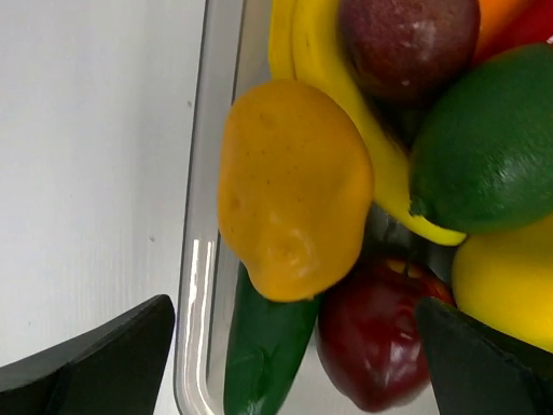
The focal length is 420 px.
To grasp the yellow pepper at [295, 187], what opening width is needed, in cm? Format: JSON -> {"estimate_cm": 6.2}
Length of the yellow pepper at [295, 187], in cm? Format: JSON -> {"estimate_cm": 8.9}
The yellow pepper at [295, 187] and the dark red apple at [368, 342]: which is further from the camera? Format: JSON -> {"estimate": "dark red apple"}
